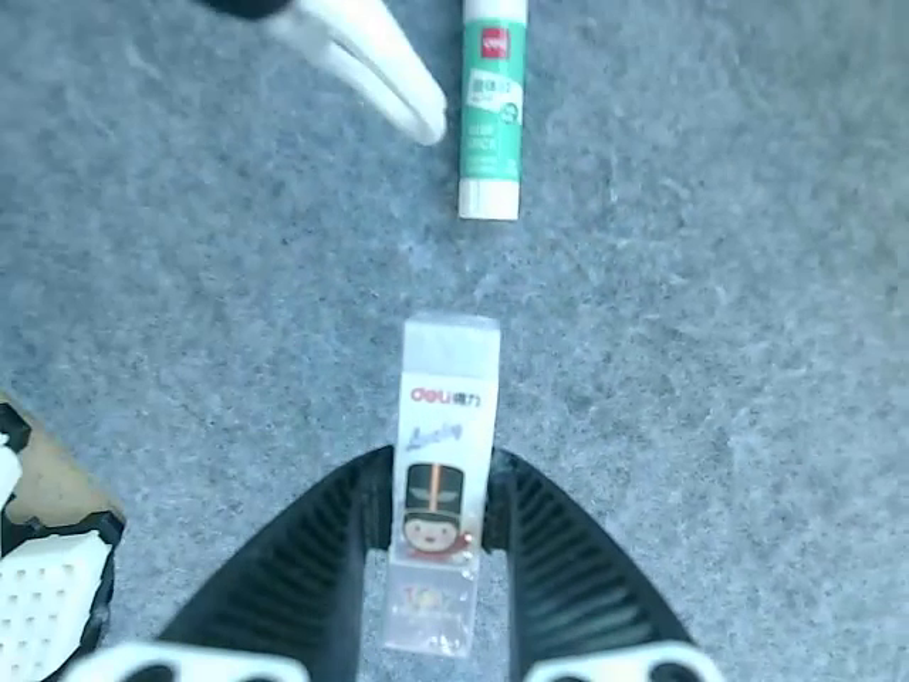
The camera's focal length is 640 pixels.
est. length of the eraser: 67 mm.
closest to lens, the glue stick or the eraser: The eraser.
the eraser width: 17 mm.
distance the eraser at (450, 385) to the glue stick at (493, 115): 121 mm.
